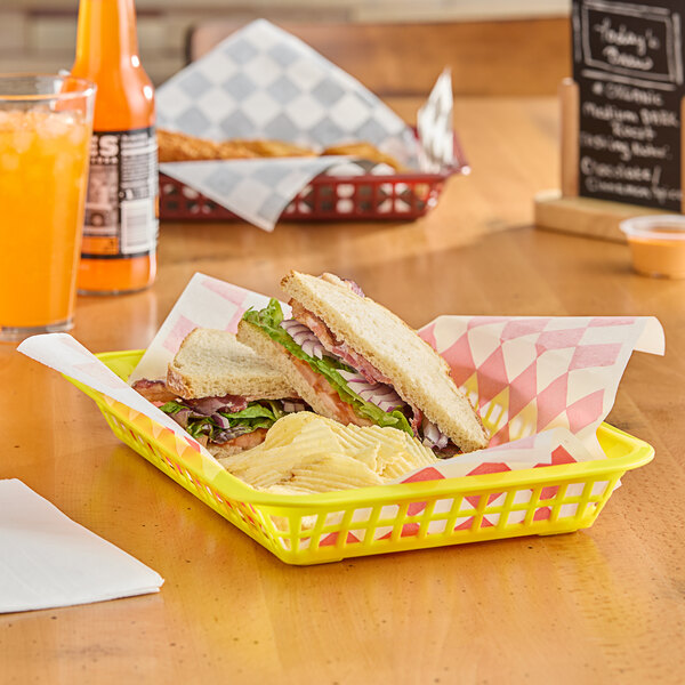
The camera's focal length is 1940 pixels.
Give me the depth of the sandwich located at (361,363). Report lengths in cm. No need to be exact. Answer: Approximately 107 centimetres.
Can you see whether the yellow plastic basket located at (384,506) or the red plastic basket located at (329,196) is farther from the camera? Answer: The farther one is the red plastic basket.
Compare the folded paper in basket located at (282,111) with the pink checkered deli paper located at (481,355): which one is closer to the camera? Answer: That would be the pink checkered deli paper.
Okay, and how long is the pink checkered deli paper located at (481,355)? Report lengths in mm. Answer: Probably 356 millimetres.
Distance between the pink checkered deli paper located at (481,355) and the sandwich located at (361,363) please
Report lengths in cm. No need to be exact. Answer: 10 centimetres or so.
